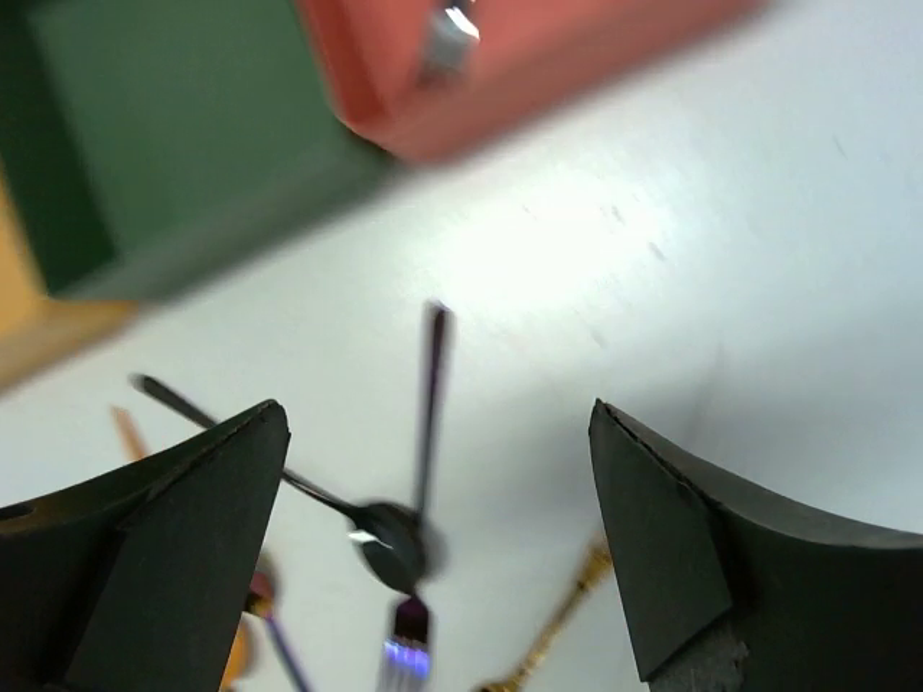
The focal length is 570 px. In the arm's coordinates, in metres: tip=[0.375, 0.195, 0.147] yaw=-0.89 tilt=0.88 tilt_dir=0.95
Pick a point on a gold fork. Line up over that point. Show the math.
Gold fork: pixel (548, 633)
Going straight down, the gripper lands at: (532, 377)
Error right in the picture ≈ 0.010 m
Error up in the picture ≈ -0.129 m
Picture right, in the arm's axes = (cos(yaw), sin(yaw)) = (cos(-0.89), sin(-0.89)) = (0.629, -0.777)
Picture up, in the arm's axes = (-sin(yaw), cos(yaw)) = (0.777, 0.629)
Move = error right · picture right + error up · picture up = 0.010 · (0.629, -0.777) + (-0.129) · (0.777, 0.629) = (-0.094, -0.089) m
New position = tip + move = (0.375, 0.195) + (-0.094, -0.089) = (0.281, 0.106) m
Distance to move = √((-0.094)² + (-0.089)²) = 0.129 m
Lined up already (within 0.02 m)? 0.129 ≥ 0.02, so no
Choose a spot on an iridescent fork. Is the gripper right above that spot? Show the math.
Iridescent fork: pixel (430, 411)
Going straight down, the gripper lands at: (532, 377)
Error right in the picture ≈ -0.052 m
Error up in the picture ≈ -0.018 m
Picture right, in the arm's axes = (cos(yaw), sin(yaw)) = (cos(-0.89), sin(-0.89)) = (0.629, -0.777)
Picture up, in the arm's axes = (-sin(yaw), cos(yaw)) = (0.777, 0.629)
Move = error right · picture right + error up · picture up = -0.052 · (0.629, -0.777) + (-0.018) · (0.777, 0.629) = (-0.047, 0.029) m
New position = tip + move = (0.375, 0.195) + (-0.047, 0.029) = (0.328, 0.224) m
Distance to move = √((-0.047)² + 0.029²) = 0.055 m
Lined up (within 0.02 m)? 0.055 ≥ 0.02, so no
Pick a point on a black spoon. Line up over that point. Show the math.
Black spoon: pixel (382, 541)
Going straight down, the gripper lands at: (532, 377)
Error right in the picture ≈ -0.072 m
Error up in the picture ≈ -0.084 m
Picture right, in the arm's axes = (cos(yaw), sin(yaw)) = (cos(-0.89), sin(-0.89)) = (0.629, -0.777)
Picture up, in the arm's axes = (-sin(yaw), cos(yaw)) = (0.777, 0.629)
Move = error right · picture right + error up · picture up = -0.072 · (0.629, -0.777) + (-0.084) · (0.777, 0.629) = (-0.111, 0.003) m
New position = tip + move = (0.375, 0.195) + (-0.111, 0.003) = (0.264, 0.198) m
Distance to move = √((-0.111)² + 0.003²) = 0.111 m
Lined up already (within 0.02 m)? 0.111 ≥ 0.02, so no
